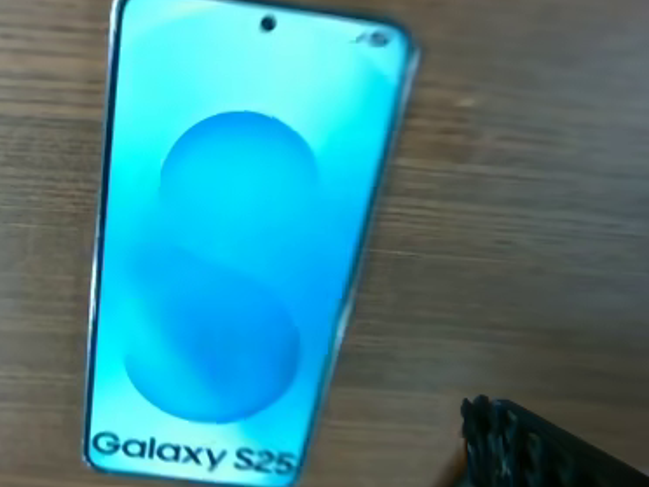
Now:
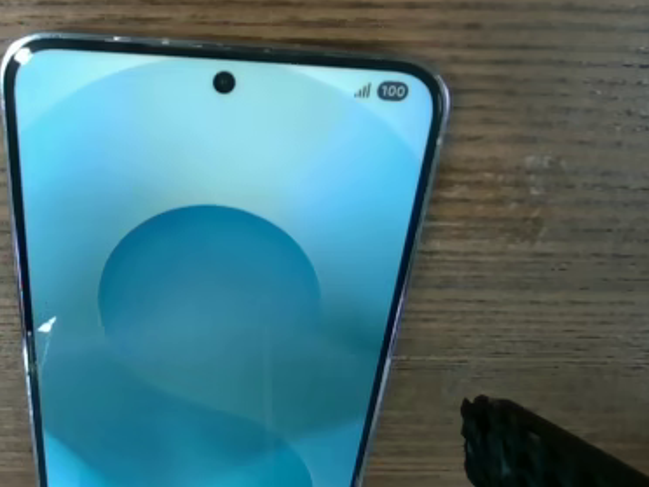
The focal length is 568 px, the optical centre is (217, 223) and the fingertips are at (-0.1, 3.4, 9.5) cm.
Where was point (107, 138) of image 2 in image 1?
[184, 57]
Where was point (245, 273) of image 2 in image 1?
[267, 164]
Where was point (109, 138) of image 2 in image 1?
[185, 57]
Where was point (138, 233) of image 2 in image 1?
[196, 129]
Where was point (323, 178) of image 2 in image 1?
[328, 98]
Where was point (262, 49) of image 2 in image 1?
[297, 1]
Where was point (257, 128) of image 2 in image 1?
[286, 59]
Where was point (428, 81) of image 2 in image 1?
[404, 33]
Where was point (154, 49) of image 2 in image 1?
out of view
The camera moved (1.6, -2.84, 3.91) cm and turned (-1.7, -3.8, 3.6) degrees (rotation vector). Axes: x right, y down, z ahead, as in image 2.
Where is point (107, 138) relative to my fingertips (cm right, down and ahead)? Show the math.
In image 1: (184, 57)
Lens distortion: small
Without the rotation = (184, 57) rotated by (1.7, 3.8, -3.6) degrees = (211, 40)
Disparity in x = 211 − 107 = 104 px
Pixels from centre = 211 − 217 = -6 px
Depth = (focal length × move right − pixels from centre × move ahead) ÷ disparity = (568 × 1.6 − (-6) × 3.91) ÷ 104 = (908.8 − (-23.46)) ÷ 104 = 932.26 ÷ 104 = 9.0 cm
Right of the camera = (x − centre x) × depth ÷ focal length = (107 − 217) × 9.0 ÷ 568 = -1.7 cm
Down from the camera = (y − centre y) × depth ÷ focal length = (138 − 223) × 9.0 ÷ 568 = -1.3 cm
From the fingertips = (right, down, depth) − fingertips = (-1.7, -1.3, 9.0) − (-0.1, 3.4, 9.5) = (-1.6, -4.7, -0.5) cm
If I closed now, would that point be between the fingertips? no
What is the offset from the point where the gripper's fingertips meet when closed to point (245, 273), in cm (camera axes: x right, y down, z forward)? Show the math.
In image 1: (267, 164)
Lens distortion: small
Without the rotation = (267, 164) rotated by (1.7, 3.8, -3.6) degrees = (301, 142)
Disparity in y = 142 − 273 = -131 px
Pixels from centre = 142 − 223 = -81 px
Depth = (focal length × move down − pixels from centre × move ahead) ÷ disparity = (568 × (-2.84) − (-81) × 3.91) ÷ (-131) = (-1613.12 − (-316.71)) ÷ (-131) = -1296.41 ÷ (-131) = 9.9 cm
Right of the camera = (x − centre x) × depth ÷ focal length = (245 − 217) × 9.9 ÷ 568 = 0.5 cm
Down from the camera = (y − centre y) × depth ÷ focal length = (273 − 223) × 9.9 ÷ 568 = 0.9 cm
From the fingertips = (right, down, depth) − fingertips = (0.5, 0.9, 9.9) − (-0.1, 3.4, 9.5) = (0.6, -2.5, 0.4) cm
If I closed now, would that point be between the fingertips? no
